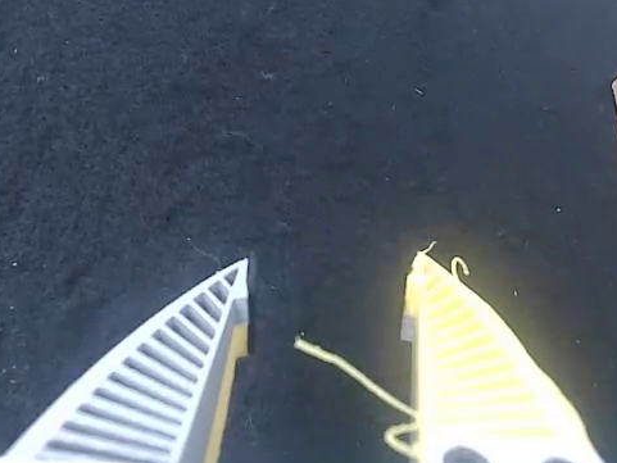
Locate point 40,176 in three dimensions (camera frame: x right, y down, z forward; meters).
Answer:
(-0.091, -0.019, 0.200)

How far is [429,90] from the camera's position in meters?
0.255

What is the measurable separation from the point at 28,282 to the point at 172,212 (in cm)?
4.9

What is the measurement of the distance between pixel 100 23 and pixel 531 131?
0.189 meters

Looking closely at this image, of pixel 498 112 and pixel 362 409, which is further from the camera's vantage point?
pixel 498 112

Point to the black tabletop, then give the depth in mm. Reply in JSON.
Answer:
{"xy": [118, 87], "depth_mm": 223}

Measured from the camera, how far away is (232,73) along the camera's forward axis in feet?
0.779

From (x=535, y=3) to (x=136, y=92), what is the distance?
0.685 ft

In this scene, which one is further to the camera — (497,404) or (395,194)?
(395,194)

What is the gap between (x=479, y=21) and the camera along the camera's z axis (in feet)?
0.927

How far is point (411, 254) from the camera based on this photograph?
0.706 feet

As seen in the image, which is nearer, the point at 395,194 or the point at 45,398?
the point at 45,398

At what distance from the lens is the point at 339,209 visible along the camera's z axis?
0.714 ft

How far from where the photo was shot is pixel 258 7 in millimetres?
258

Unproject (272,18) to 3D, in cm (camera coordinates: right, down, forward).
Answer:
(-1.6, -9.5, 25.7)

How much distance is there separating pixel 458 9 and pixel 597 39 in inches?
2.96

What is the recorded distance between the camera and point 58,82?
0.219 m

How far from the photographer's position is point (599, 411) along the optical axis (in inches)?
7.97
